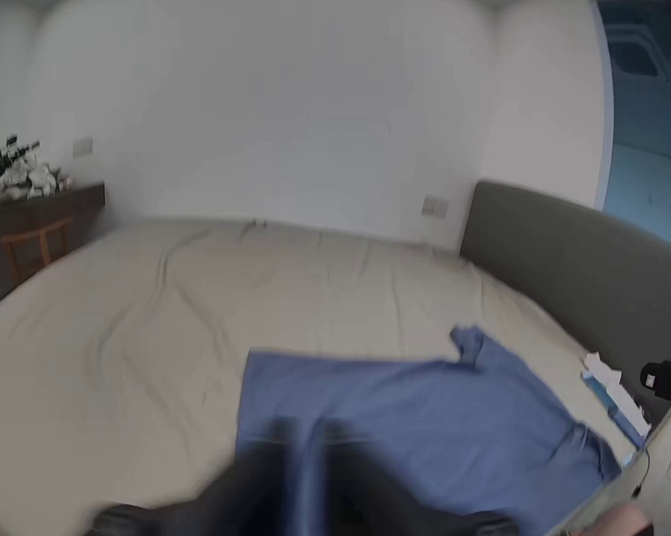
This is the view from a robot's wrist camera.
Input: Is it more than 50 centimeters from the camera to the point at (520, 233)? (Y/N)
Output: Y
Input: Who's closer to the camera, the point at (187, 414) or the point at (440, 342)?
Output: The point at (187, 414)
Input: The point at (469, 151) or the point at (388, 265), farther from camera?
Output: The point at (469, 151)
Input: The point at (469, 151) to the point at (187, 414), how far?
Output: ~183.5 centimeters
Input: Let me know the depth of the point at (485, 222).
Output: ~140.4 centimeters
